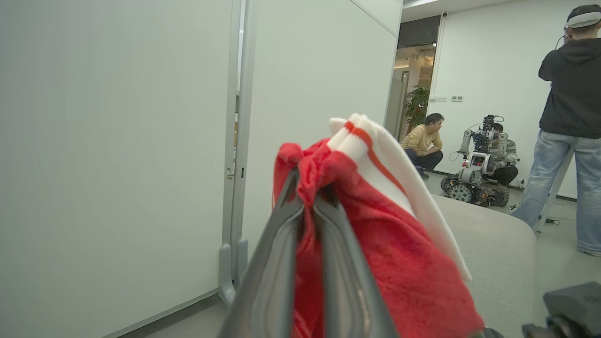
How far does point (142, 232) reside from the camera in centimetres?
59.5

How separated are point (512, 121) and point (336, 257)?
4331 millimetres

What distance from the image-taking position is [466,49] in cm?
351.4

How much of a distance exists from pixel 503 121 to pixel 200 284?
4.188 m

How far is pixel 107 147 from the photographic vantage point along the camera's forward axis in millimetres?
515

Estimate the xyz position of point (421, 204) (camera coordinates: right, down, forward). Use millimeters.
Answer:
(56, 20, 107)

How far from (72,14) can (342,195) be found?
656mm

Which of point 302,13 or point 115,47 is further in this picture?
point 302,13

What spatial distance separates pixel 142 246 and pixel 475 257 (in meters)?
0.878

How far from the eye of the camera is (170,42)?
1.862 ft

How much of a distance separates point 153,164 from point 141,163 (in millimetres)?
28

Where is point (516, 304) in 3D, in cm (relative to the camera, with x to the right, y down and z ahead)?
(43.4, 29.1, 43.7)

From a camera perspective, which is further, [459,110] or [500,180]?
[459,110]

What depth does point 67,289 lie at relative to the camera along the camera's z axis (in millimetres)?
495

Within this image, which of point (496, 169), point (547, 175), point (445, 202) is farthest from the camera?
point (496, 169)

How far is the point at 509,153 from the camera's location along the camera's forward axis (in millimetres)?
2825

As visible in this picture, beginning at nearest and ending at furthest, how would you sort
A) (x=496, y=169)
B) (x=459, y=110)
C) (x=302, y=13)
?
(x=302, y=13), (x=496, y=169), (x=459, y=110)

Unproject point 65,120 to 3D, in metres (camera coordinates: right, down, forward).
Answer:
(-0.487, -0.083, 0.453)

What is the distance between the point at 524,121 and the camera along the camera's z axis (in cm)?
305.3

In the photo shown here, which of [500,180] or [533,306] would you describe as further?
[500,180]

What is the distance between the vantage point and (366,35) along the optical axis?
1153 mm

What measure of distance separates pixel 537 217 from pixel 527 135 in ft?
6.289

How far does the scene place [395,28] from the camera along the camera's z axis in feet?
4.346
